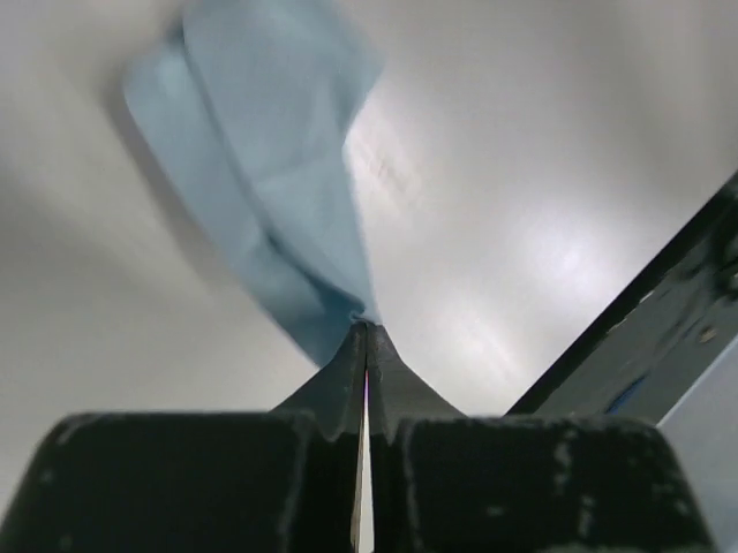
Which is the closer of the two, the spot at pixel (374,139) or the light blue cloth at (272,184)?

light blue cloth at (272,184)

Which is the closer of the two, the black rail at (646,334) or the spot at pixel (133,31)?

spot at pixel (133,31)

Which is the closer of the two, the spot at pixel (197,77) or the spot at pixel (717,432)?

spot at pixel (197,77)

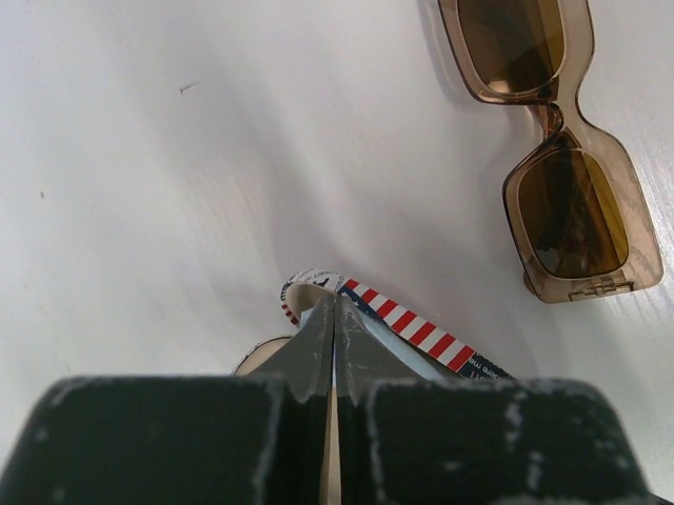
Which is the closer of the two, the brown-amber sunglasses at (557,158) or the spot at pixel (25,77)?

brown-amber sunglasses at (557,158)

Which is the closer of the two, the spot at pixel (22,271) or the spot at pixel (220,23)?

spot at pixel (220,23)

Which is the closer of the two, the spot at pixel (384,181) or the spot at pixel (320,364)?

spot at pixel (320,364)

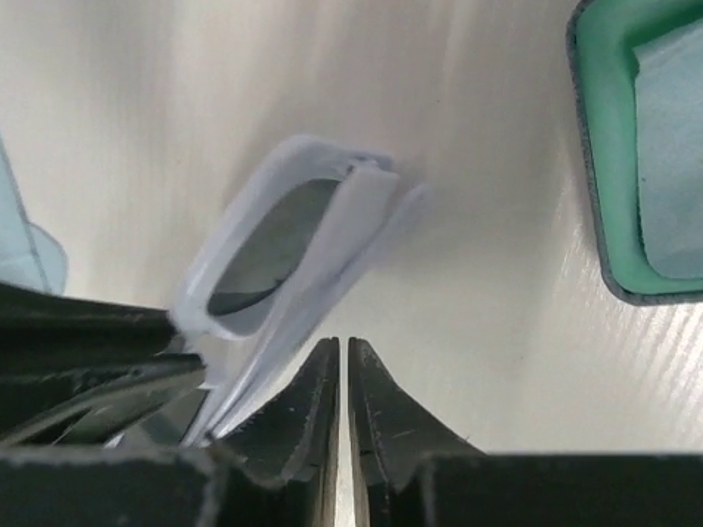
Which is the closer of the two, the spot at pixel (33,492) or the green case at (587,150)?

spot at pixel (33,492)

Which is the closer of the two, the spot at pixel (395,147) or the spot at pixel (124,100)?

spot at pixel (395,147)

